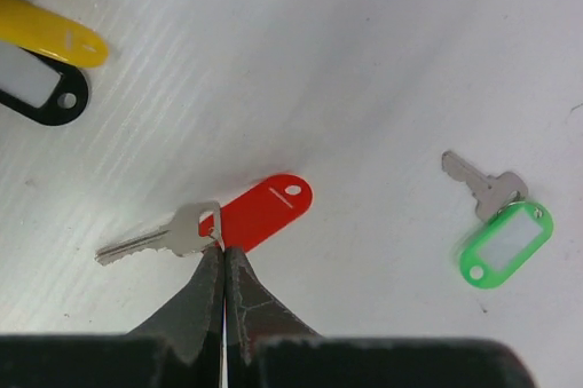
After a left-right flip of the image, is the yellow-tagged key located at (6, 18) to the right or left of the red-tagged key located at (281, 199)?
right
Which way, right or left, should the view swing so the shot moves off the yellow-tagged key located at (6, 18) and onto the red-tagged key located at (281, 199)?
right
